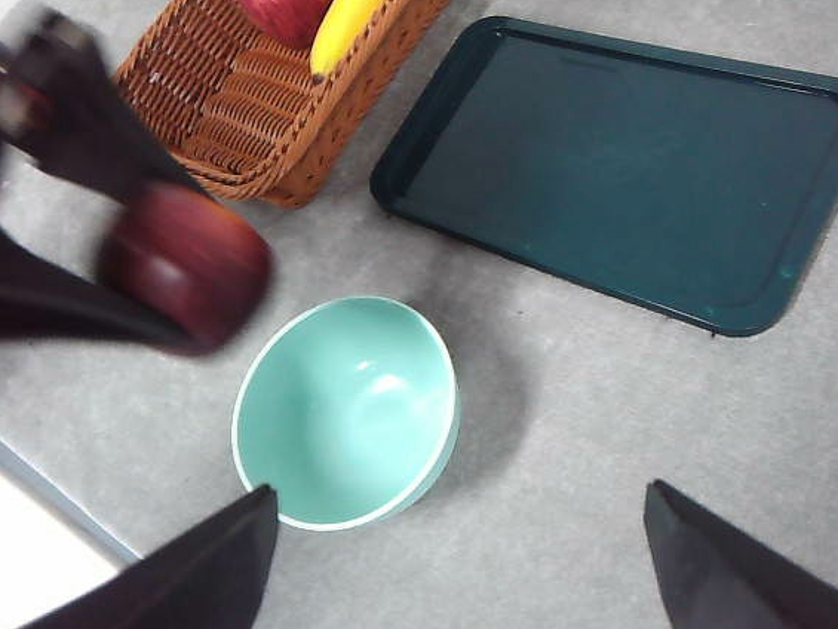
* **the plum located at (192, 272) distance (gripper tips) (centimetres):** 12.7
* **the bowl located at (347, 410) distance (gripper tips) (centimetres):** 26.2
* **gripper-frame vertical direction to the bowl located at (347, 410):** down
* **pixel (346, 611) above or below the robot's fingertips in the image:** below
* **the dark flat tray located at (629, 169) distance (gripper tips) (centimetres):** 31.5
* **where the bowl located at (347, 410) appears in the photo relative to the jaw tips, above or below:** above
